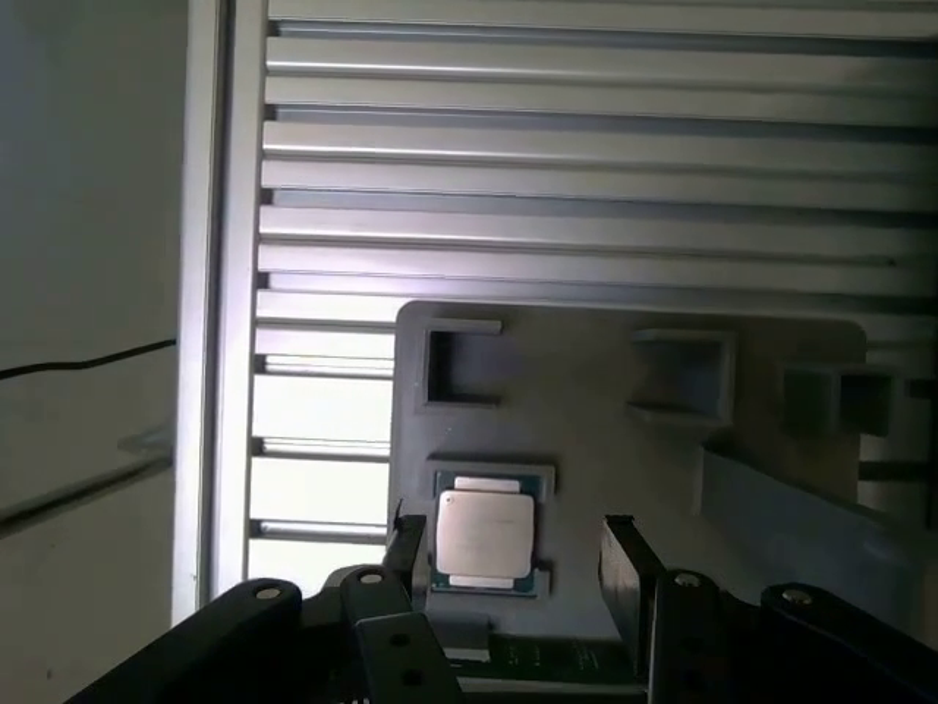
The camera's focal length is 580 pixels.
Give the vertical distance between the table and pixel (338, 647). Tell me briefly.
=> Measured up from the table, pixel (338, 647) is at 0.172 meters.
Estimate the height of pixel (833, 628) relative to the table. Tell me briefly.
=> Measured up from the table, pixel (833, 628) is at 0.178 meters.
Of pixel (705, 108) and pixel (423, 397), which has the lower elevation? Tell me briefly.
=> The one that's lower is pixel (705, 108).
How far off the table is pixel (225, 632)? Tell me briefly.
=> Relative to the table, the height of pixel (225, 632) is 0.187 meters.
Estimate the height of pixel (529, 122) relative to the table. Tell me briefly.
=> Measured up from the table, pixel (529, 122) is at 0.000 meters.
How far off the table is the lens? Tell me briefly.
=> The lens's height over the table is 0.274 meters.
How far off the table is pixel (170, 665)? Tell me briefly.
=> Relative to the table, the height of pixel (170, 665) is 0.196 meters.
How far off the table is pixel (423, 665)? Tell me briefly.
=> Relative to the table, the height of pixel (423, 665) is 0.194 meters.
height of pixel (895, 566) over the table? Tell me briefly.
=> Pixel (895, 566) is 0.141 meters above the table.
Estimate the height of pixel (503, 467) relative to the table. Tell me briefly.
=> Measured up from the table, pixel (503, 467) is at 0.018 meters.
